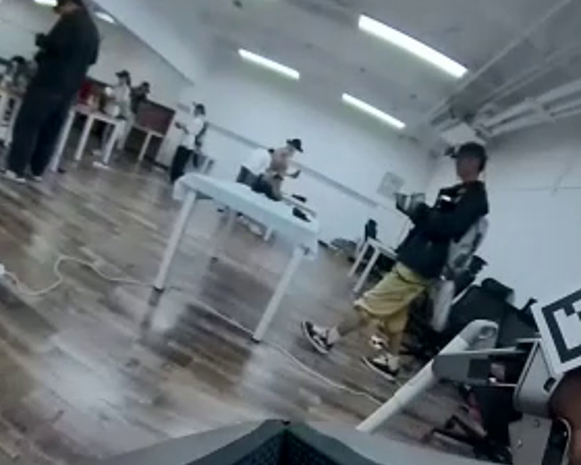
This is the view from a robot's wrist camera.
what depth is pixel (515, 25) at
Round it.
Maybe 2.6 m.
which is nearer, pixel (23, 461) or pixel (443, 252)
That would be pixel (23, 461).
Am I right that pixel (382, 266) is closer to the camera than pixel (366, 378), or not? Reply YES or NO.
NO
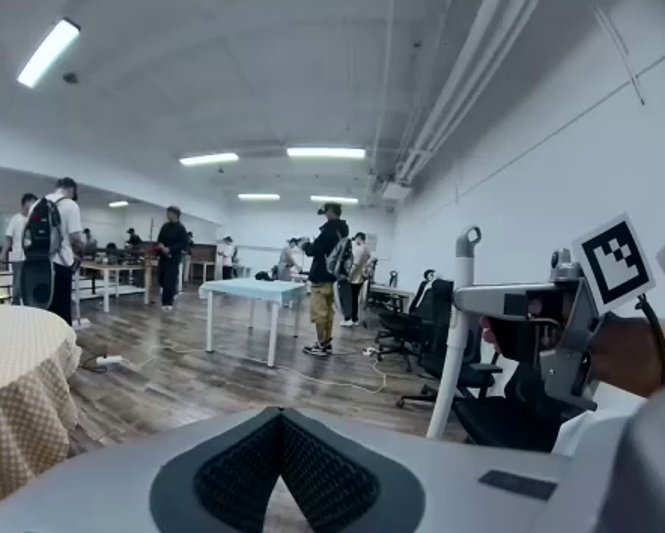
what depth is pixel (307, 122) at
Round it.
Maybe 3.8 m.
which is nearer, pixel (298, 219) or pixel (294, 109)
That would be pixel (294, 109).
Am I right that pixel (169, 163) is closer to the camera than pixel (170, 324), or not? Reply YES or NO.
NO
